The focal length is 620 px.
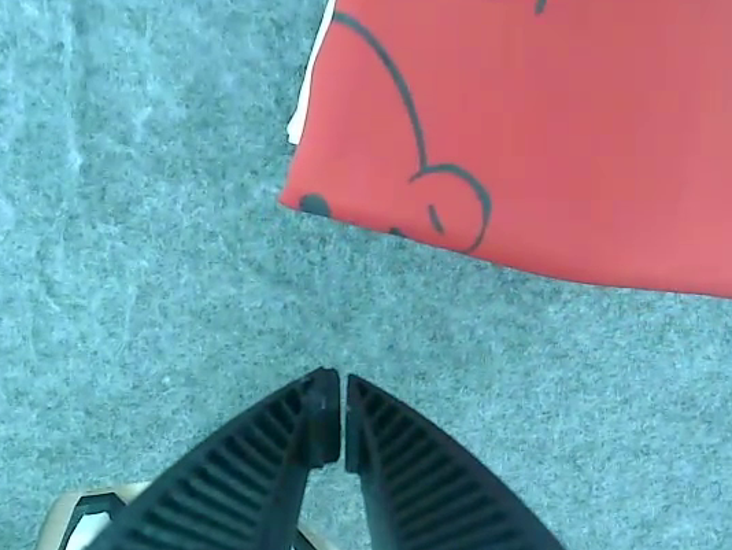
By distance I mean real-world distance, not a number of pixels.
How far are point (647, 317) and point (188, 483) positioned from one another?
0.715 feet

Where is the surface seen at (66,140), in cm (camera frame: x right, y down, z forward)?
(-10.6, -4.8, 22.5)

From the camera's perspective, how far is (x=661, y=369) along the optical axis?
263mm

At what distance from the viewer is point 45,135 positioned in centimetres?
22.4

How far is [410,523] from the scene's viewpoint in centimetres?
9.1

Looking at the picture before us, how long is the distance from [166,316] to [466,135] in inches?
5.50

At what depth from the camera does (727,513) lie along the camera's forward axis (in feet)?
0.921

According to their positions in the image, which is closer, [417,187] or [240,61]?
[417,187]

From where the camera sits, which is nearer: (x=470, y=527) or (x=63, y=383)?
(x=470, y=527)

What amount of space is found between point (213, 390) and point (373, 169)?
0.128 m

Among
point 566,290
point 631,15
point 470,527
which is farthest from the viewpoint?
point 566,290

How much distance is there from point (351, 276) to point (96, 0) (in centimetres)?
13.0

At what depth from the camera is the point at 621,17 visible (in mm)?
160

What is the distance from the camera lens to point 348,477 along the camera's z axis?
26.0 centimetres

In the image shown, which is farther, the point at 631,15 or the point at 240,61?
the point at 240,61

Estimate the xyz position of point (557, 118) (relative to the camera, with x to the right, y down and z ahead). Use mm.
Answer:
(50, -41, 161)

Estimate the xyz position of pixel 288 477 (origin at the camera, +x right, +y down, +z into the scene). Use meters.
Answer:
(-0.013, 0.034, 0.105)

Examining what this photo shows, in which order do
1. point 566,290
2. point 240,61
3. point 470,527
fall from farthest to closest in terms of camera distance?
point 566,290 > point 240,61 > point 470,527

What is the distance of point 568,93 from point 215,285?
145mm

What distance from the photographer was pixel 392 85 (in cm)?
16.2

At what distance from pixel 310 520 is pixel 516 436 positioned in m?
0.095

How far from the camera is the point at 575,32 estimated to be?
162 mm

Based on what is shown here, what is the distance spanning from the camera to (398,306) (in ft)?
0.812
